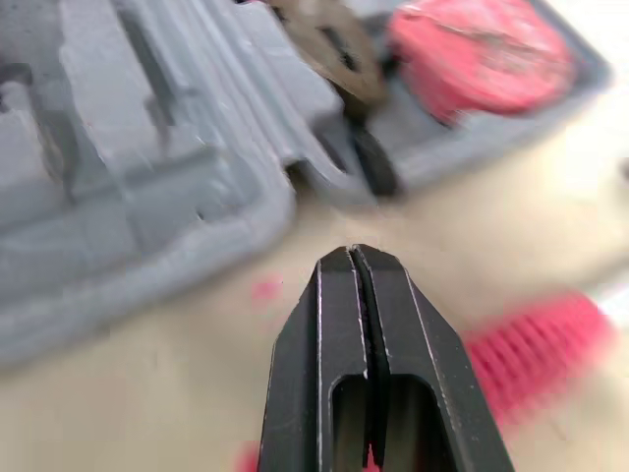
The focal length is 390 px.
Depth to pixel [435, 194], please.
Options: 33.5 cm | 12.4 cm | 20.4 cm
12.4 cm

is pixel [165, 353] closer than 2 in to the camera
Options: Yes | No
No

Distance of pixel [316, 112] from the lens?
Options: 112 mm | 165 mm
112 mm

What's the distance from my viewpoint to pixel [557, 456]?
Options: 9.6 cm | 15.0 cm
9.6 cm

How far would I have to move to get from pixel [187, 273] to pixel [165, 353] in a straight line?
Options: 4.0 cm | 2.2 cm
2.2 cm

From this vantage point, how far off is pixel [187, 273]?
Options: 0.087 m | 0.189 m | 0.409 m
0.087 m

